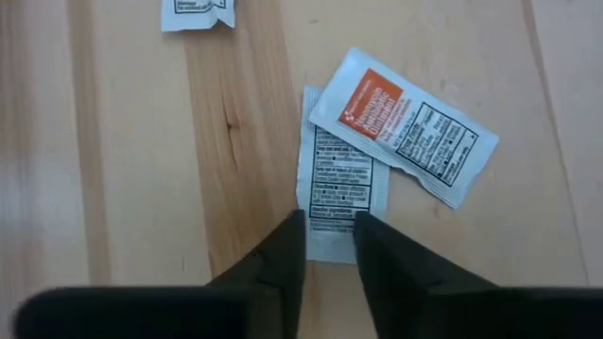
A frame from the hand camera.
the point at 138,241 distance from lens (centimeters) = 8.0
the point at 505,234–the point at 459,177 distance (centimeters) = 2.1
sensor-to-point at 505,234 distance (centimeters) = 8.5
distance from camera to the point at 277,160 (centimeters) = 8.1
direct distance the point at 352,148–the point at 277,160 (centimeters) = 2.1
est. distance the point at 138,241 to the point at 31,62 (centimeters) = 5.7
depth to the point at 31,62 (centimeters) = 8.3
